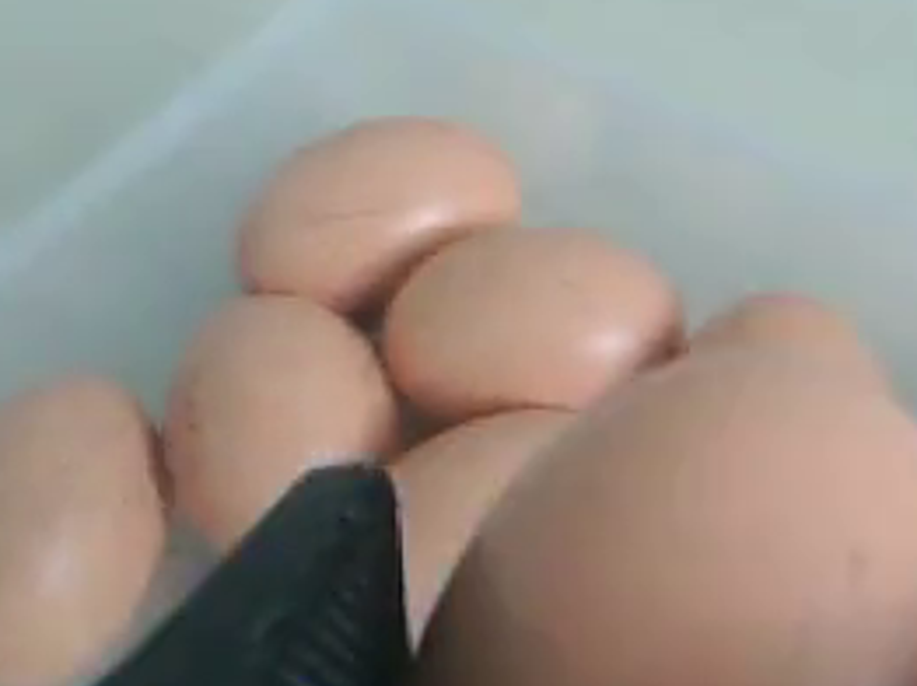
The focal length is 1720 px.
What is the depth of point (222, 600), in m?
0.096
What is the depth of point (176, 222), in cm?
35.8
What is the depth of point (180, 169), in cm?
34.9
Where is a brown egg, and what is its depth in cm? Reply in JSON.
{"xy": [40, 537], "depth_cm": 29.8}
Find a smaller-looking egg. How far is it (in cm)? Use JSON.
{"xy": [281, 397], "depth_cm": 30.9}
